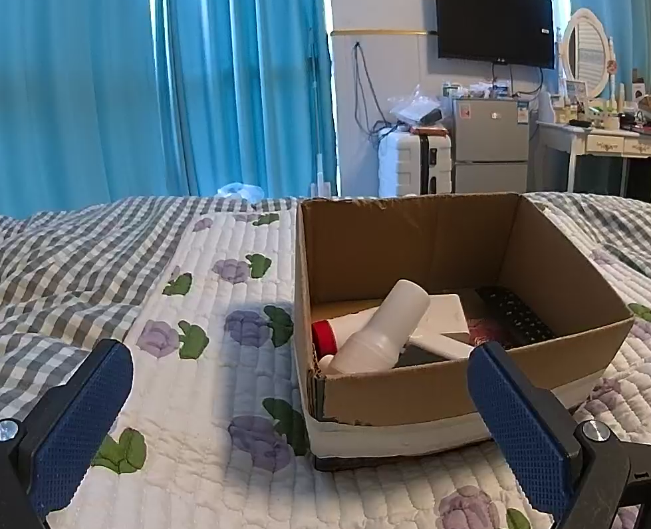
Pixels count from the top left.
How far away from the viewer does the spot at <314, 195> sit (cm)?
approx. 225 centimeters

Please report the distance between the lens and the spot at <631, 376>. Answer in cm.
approx. 26 centimeters

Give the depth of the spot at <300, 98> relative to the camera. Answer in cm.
approx. 208 centimeters

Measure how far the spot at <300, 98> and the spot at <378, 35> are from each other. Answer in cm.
approx. 55 centimeters

